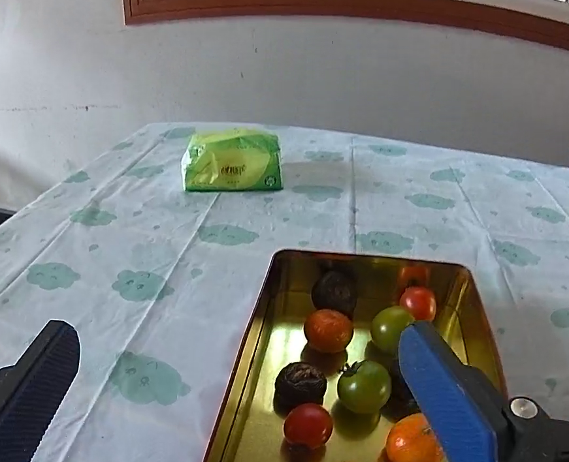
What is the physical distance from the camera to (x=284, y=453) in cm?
23.5

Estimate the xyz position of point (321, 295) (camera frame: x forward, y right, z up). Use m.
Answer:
(0.333, 0.031, -0.054)

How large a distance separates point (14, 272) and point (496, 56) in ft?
3.336

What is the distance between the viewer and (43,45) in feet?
3.325

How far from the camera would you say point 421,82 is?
867mm

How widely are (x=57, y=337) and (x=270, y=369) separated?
0.733 ft

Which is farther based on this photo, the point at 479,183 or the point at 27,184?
the point at 27,184

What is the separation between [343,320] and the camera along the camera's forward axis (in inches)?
11.97

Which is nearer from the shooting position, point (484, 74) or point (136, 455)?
point (136, 455)

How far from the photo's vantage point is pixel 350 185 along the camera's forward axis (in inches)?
22.18

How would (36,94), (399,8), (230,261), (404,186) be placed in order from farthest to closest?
(36,94)
(399,8)
(404,186)
(230,261)

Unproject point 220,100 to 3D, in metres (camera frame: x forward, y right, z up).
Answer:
(1.000, -0.163, 0.341)

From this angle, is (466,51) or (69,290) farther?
(466,51)

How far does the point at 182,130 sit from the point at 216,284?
1.563 feet

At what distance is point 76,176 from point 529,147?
1013 mm

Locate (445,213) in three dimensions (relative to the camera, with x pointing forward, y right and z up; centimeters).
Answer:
(50.0, 21.2, 2.1)

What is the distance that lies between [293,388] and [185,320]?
125 mm

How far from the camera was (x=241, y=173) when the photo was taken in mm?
529

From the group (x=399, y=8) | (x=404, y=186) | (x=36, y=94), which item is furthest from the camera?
(x=36, y=94)

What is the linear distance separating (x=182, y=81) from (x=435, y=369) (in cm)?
104.8

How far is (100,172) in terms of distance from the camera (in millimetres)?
597

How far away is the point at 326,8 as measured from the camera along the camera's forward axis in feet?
2.712

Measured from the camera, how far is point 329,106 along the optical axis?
37.33 inches
